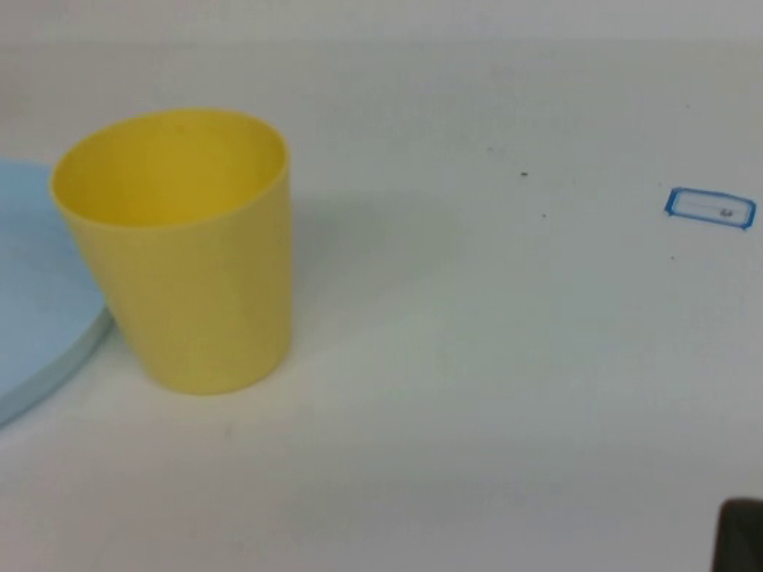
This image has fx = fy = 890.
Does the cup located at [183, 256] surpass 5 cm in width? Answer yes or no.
Yes.
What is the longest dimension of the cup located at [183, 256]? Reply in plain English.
The real-world length of the cup located at [183, 256] comes to approximately 10.4 cm.
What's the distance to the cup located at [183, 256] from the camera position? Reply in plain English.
The cup located at [183, 256] lies at roughly 27.1 cm from the camera.
